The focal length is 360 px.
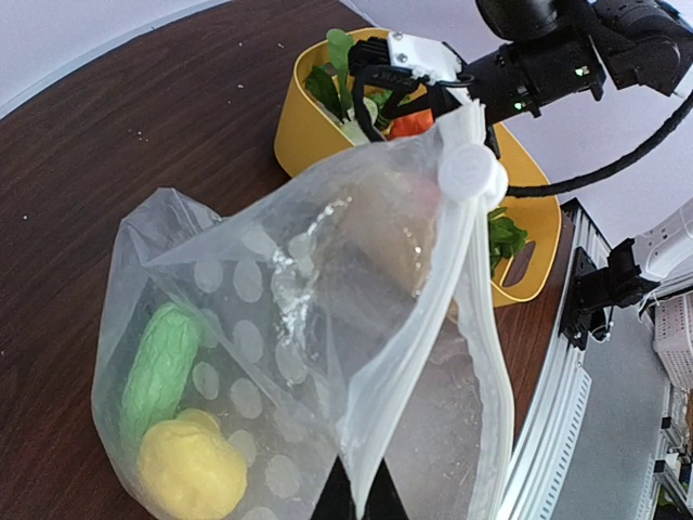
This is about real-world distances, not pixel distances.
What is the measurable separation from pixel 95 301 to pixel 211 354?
0.415 feet

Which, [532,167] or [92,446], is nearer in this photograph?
[92,446]

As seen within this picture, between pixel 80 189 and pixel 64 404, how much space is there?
0.633 ft

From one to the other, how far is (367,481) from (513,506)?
42.9 cm

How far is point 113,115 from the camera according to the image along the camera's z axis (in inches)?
11.92

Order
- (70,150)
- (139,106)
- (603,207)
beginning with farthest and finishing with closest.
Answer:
(603,207), (139,106), (70,150)

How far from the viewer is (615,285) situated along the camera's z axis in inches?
18.15

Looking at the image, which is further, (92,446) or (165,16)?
(165,16)

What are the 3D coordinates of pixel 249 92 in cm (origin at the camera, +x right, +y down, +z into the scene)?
(-12.6, -21.2, 38.6)

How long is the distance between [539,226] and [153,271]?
15.90 inches

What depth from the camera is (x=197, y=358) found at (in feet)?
0.752

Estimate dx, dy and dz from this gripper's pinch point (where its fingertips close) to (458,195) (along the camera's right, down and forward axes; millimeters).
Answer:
(25, -72, -5)

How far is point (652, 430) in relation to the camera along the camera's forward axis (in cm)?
56.6

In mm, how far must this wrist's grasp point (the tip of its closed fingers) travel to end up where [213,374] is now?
166

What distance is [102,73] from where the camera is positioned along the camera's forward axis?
1.012ft

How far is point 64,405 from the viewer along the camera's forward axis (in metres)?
0.213

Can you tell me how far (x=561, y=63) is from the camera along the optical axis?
8.10 inches

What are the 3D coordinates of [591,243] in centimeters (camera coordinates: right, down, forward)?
(48.3, -5.7, 63.9)

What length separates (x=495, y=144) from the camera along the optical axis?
287mm

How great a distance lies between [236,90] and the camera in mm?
380

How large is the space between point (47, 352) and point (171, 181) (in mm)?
194

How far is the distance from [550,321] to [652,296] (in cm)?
44.5

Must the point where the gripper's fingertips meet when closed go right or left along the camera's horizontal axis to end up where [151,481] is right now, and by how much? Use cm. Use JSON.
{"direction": "left", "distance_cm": 12.6}

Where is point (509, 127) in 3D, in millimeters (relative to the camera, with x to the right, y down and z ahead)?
(297, -277, 625)

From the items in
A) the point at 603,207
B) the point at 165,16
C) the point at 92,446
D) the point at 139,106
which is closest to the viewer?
the point at 92,446

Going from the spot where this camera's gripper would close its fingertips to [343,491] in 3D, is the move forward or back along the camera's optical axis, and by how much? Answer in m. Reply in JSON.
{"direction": "back", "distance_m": 0.025}

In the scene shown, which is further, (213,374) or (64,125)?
(64,125)
